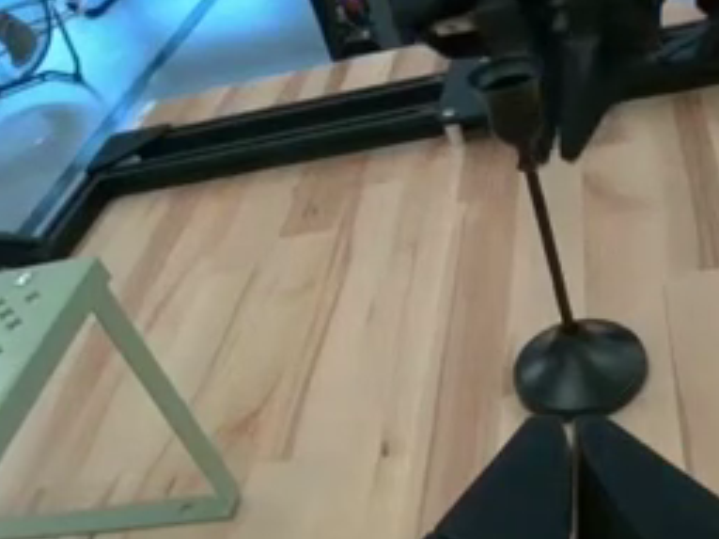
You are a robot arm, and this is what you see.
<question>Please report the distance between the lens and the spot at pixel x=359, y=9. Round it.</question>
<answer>2.62 metres</answer>
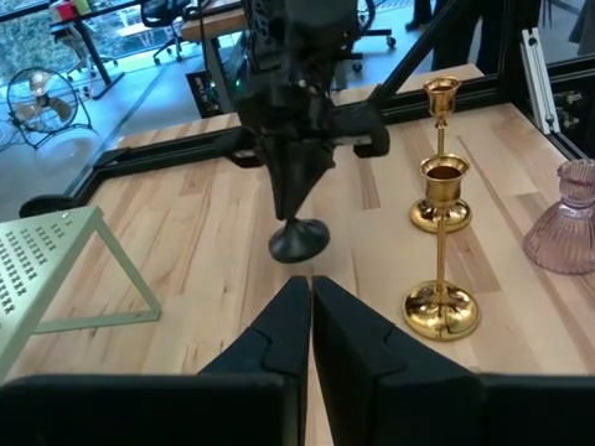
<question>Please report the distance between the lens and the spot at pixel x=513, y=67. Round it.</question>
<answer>0.64 metres</answer>
